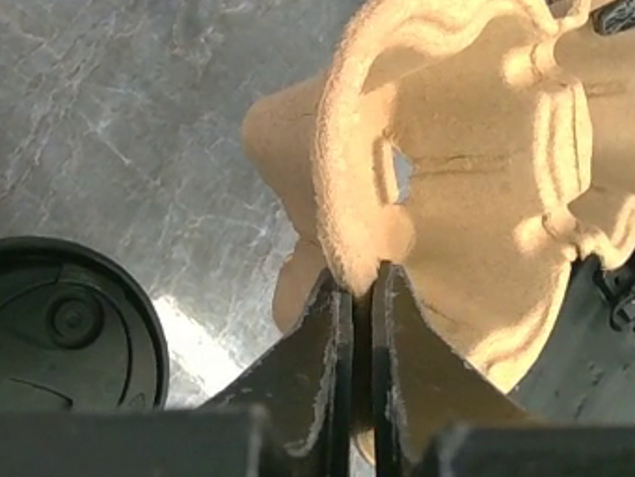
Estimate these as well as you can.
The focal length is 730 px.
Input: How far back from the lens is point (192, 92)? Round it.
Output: That's 38 centimeters.
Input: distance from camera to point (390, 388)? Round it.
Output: Point (390, 388) sits about 9 centimeters away.
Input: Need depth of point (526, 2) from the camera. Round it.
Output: Close to 17 centimeters.
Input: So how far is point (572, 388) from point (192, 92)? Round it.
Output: The distance is about 31 centimeters.
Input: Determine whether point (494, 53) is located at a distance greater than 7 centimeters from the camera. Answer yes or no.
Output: Yes
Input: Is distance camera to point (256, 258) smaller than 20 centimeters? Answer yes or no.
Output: No
